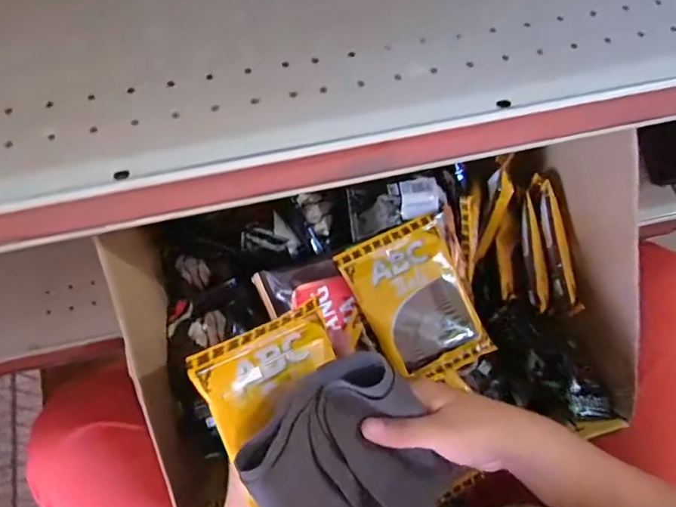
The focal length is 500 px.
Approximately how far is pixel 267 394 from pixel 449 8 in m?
0.287

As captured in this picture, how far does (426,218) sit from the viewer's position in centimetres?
43.8

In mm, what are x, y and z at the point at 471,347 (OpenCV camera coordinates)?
(116, 82, 427)

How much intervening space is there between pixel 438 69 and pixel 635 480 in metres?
0.317

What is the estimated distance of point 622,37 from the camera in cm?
35.0

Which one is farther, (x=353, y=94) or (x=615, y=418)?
(x=615, y=418)

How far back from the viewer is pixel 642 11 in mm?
356

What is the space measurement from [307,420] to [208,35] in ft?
0.860

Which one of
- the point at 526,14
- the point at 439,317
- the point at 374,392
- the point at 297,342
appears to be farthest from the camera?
the point at 439,317

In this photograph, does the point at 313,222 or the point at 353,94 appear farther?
the point at 313,222

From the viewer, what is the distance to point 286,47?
13.51 inches

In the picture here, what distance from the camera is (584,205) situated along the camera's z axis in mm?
437

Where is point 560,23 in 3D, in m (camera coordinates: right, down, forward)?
(0.155, -0.160, 0.354)

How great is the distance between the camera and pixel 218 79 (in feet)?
1.089

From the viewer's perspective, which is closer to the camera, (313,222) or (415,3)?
(415,3)

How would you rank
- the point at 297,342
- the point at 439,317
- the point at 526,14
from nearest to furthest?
the point at 297,342 < the point at 526,14 < the point at 439,317

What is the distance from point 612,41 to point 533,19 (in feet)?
0.185

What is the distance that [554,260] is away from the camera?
0.463m

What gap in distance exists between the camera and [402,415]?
314 millimetres

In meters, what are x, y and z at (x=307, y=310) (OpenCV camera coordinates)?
(-0.020, 0.038, 0.331)

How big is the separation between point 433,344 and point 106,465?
11.72 inches

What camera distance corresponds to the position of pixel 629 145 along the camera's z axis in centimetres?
37.4

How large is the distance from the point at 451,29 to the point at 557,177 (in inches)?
7.81
